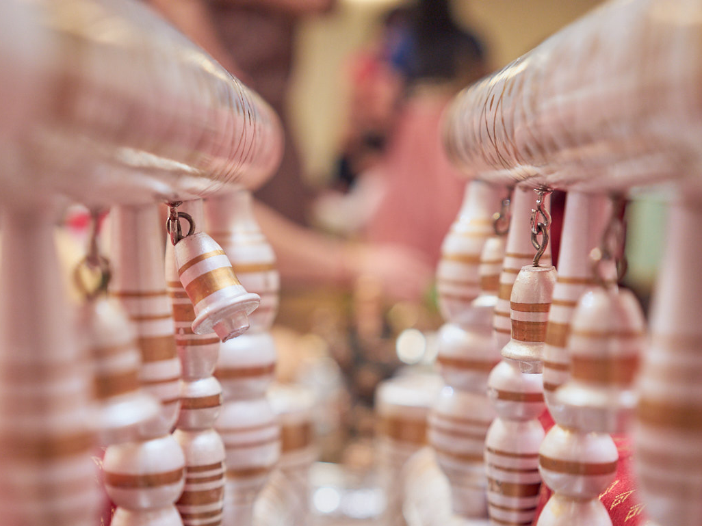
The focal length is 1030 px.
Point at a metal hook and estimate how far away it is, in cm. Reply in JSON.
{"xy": [93, 262], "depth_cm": 35.5}
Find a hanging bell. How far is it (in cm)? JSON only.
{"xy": [115, 372], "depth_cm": 35.0}
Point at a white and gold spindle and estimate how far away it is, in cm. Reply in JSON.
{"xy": [198, 434], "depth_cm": 51.7}
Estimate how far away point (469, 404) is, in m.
0.623
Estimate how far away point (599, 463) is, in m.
0.418
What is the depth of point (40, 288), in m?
0.317
